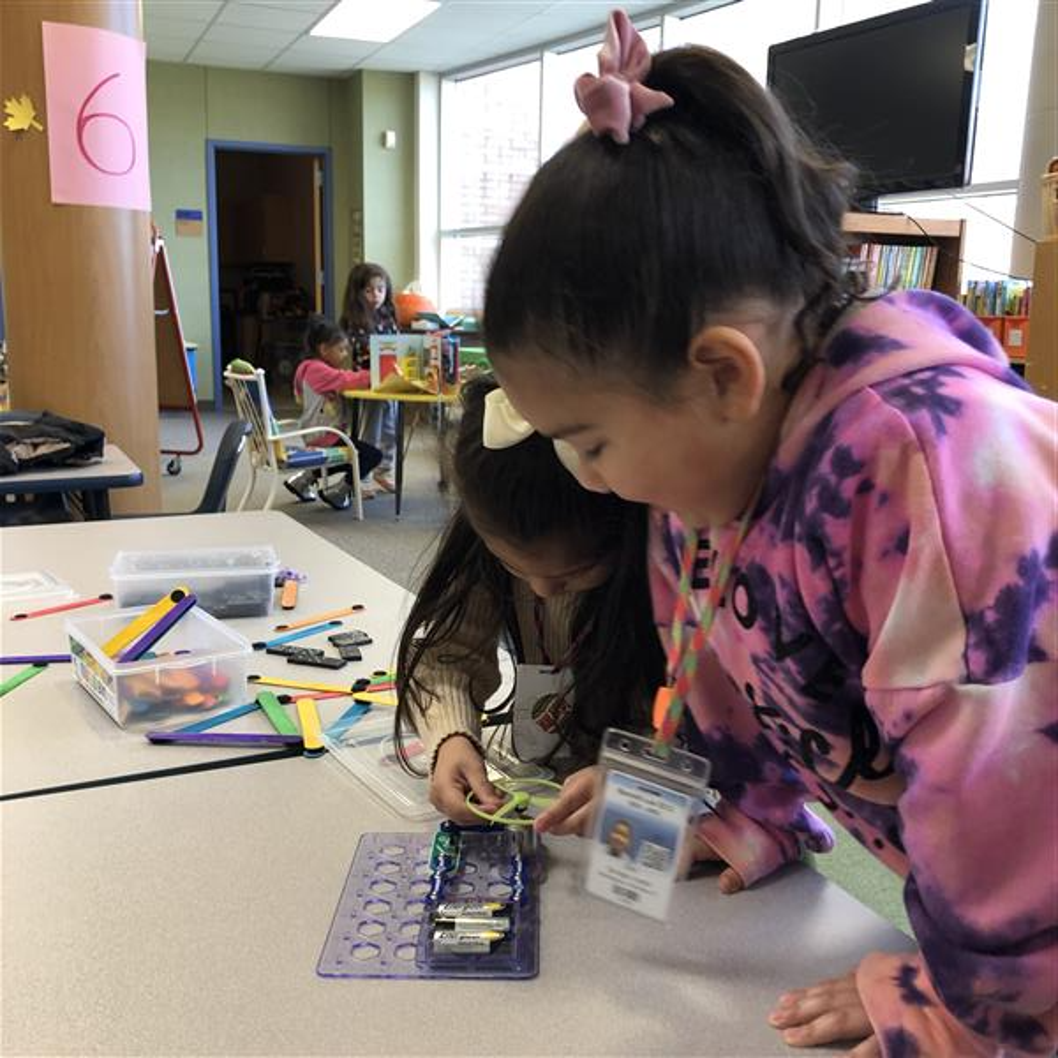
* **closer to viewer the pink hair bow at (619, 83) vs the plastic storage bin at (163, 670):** The pink hair bow
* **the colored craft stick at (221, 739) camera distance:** 5 ft
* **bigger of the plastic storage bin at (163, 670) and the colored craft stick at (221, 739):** The plastic storage bin
